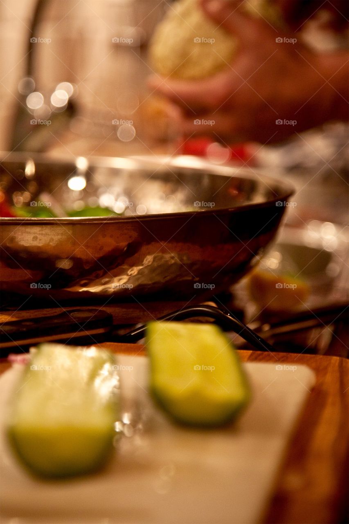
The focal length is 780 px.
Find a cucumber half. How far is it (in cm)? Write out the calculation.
Location: (65, 411)
Edge pixels: (49, 475), (80, 348)
Span in pixels = sqrt((80 - 49)^2 + (475 - 348)^2) = 131 px
Physical span: about 5.8 cm
Distance from the camera = focal length * physical span / span in pixels = 780 * 5.8 / 131 = 34.5 cm
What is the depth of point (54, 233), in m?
0.420
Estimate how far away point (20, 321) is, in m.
0.429
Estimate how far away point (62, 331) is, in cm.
43.5
